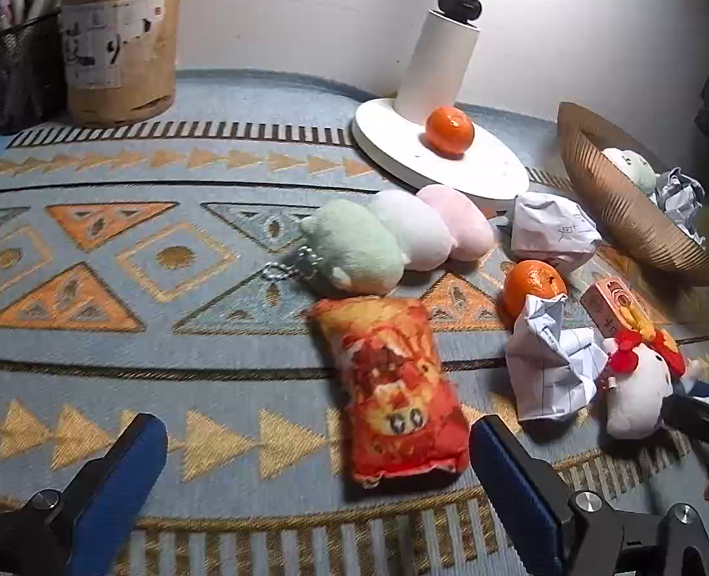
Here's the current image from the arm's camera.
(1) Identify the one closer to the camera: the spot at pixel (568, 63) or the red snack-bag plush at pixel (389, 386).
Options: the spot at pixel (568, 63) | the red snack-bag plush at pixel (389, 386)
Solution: the red snack-bag plush at pixel (389, 386)
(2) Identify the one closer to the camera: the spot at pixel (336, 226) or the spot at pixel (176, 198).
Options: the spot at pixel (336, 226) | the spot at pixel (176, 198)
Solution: the spot at pixel (336, 226)
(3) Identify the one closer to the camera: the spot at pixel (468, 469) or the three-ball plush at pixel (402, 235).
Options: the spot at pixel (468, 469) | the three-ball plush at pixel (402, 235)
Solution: the spot at pixel (468, 469)
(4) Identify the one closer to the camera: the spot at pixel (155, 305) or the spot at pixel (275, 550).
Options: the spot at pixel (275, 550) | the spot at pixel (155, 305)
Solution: the spot at pixel (275, 550)
